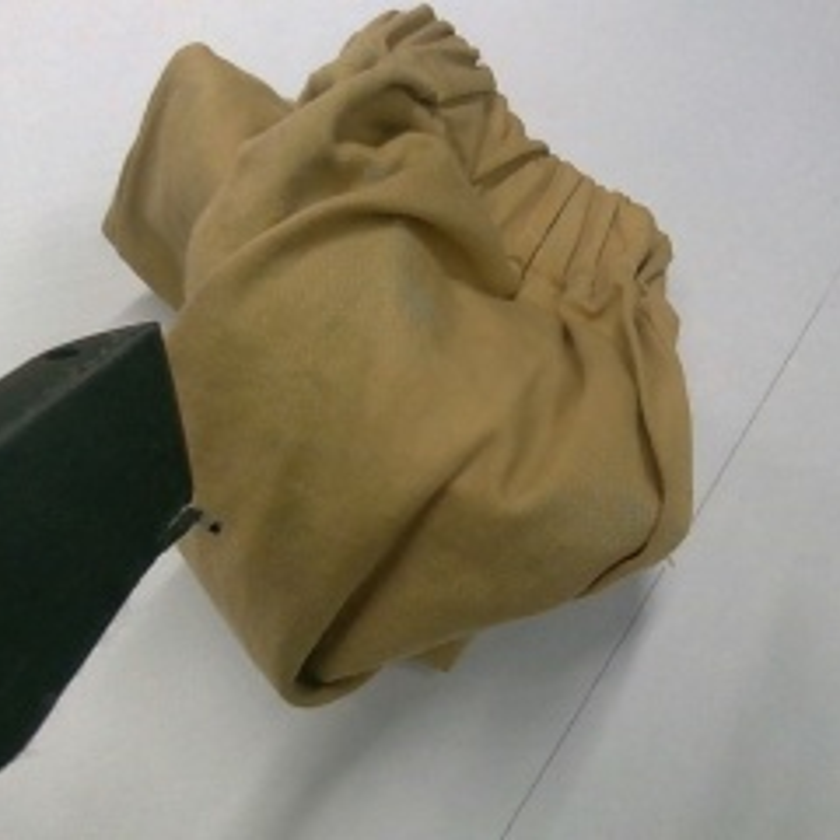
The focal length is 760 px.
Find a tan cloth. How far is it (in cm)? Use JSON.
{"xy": [428, 376], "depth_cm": 12.3}
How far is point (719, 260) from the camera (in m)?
0.25
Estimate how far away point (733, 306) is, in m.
0.24
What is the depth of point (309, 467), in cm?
12.1
